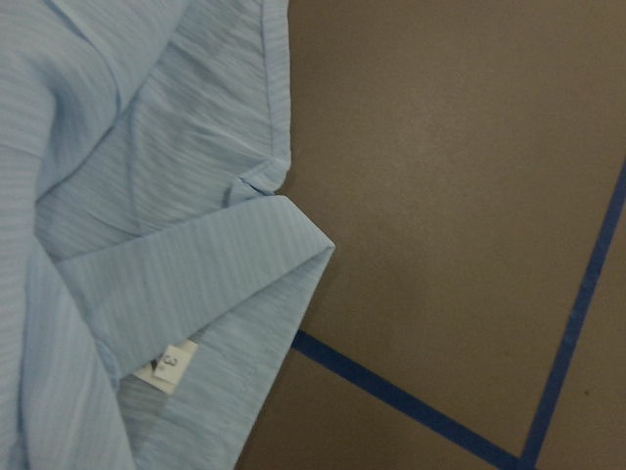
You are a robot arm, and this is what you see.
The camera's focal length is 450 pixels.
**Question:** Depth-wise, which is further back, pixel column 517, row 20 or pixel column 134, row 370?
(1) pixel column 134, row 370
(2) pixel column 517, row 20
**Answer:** (2) pixel column 517, row 20

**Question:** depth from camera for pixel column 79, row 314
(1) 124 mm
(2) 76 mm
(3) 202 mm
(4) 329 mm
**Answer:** (3) 202 mm

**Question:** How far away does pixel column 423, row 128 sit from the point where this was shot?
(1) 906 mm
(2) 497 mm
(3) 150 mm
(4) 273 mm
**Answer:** (4) 273 mm

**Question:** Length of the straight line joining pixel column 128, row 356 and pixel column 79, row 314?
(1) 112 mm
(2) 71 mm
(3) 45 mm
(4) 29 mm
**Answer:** (4) 29 mm

